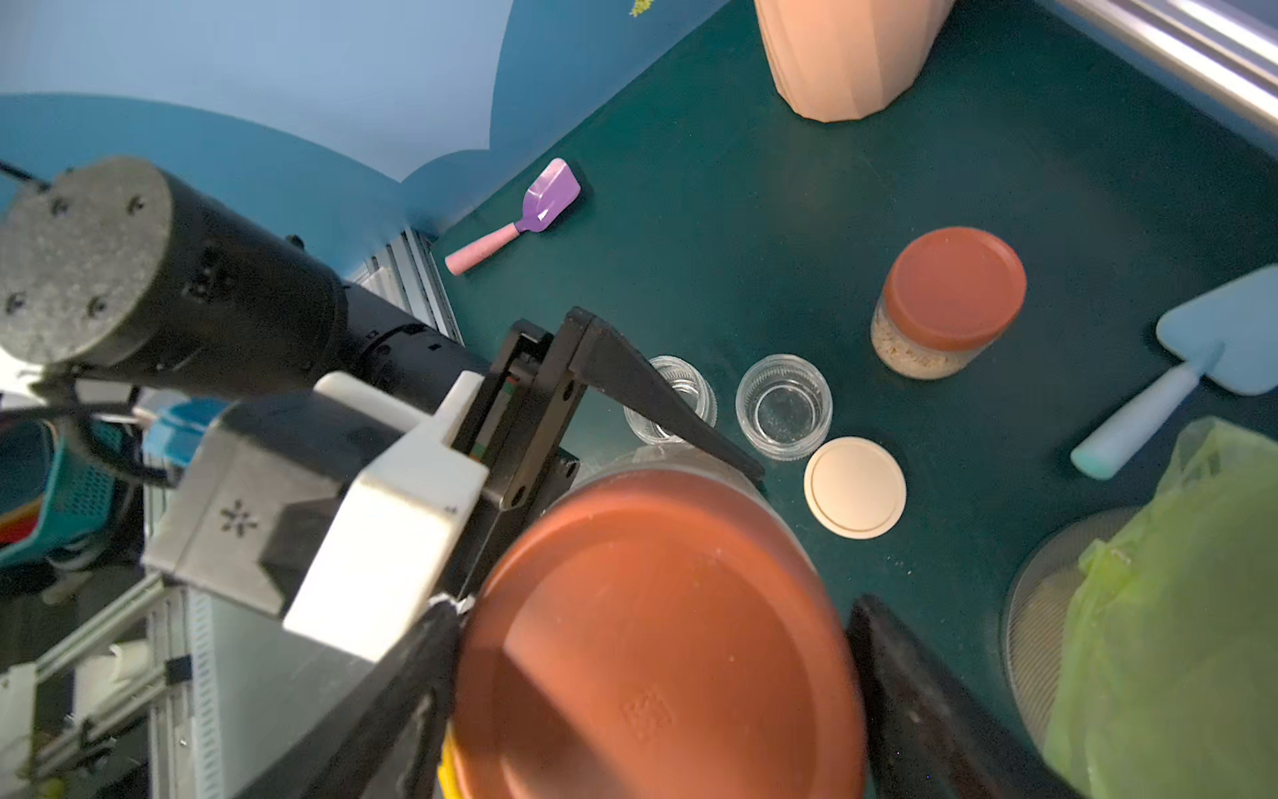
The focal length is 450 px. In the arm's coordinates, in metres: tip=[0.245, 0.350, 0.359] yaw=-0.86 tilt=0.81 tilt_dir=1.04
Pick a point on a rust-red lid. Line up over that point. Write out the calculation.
Rust-red lid: pixel (643, 608)
Spot straight below the gripper: (642, 628)
Offset right in the picture ≈ 0.007 m
Offset up in the picture ≈ 0.008 m
Picture right, in the arm's axes = (cos(yaw), sin(yaw)) = (cos(-0.86), sin(-0.86)) = (0.652, -0.758)
Picture up, in the arm's axes = (-sin(yaw), cos(yaw)) = (0.758, 0.652)
Move = offset right × picture right + offset up × picture up = 0.007 × (0.652, -0.758) + 0.008 × (0.758, 0.652) = (0.011, 0.000) m
New position = tip + move = (0.245, 0.350) + (0.011, 0.000) = (0.256, 0.350) m
Length of the move = √(0.011² + 0.000²) = 0.011 m
Already lined up (within 0.02 m)? 0.011 < 0.02, so yes
